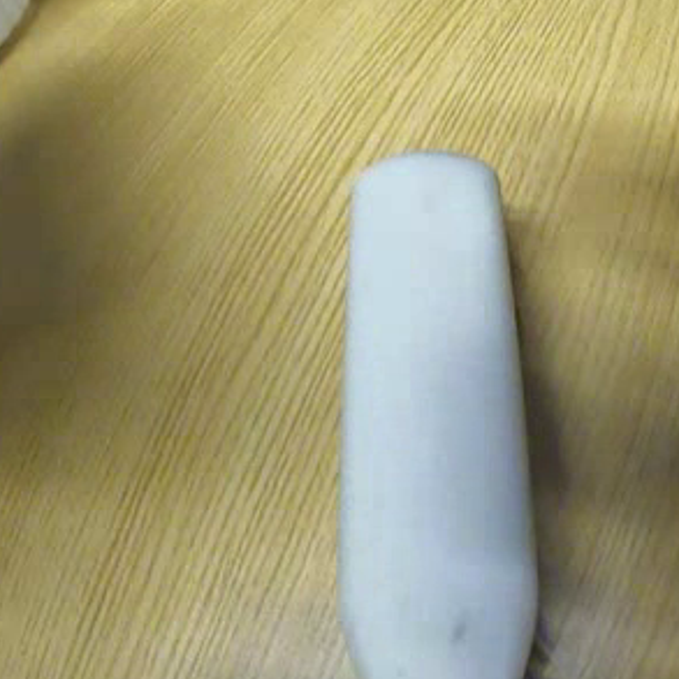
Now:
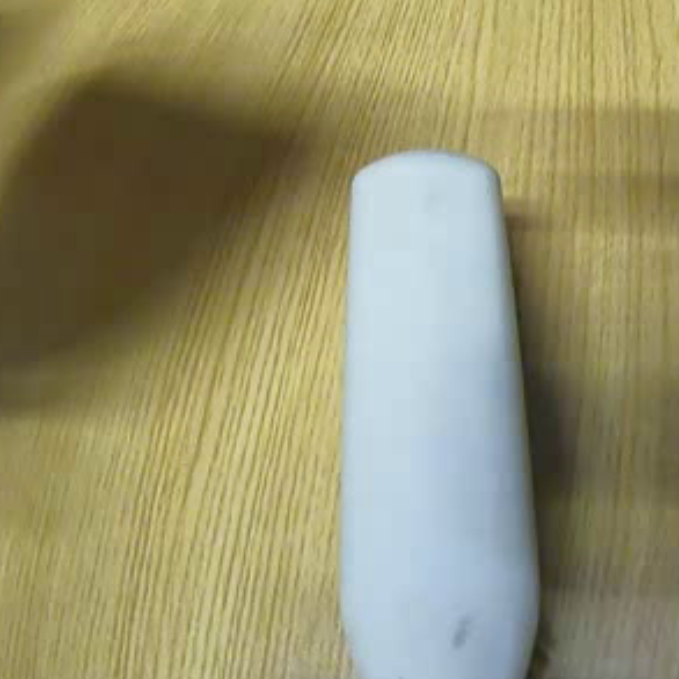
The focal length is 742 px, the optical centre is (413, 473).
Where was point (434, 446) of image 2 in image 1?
moved
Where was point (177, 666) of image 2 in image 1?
[170, 566]
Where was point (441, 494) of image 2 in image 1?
moved
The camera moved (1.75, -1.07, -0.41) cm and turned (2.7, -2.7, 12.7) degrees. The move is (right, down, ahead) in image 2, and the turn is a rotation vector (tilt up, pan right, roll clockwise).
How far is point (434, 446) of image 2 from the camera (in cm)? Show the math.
Match in image 1: it moved, so can't triangulate
Estimated depth ≈ 11.9 cm
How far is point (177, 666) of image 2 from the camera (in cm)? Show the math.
Match in image 1: (170, 566)
Lens distortion: too large to triangulate
Estimated depth ≈ 17.9 cm
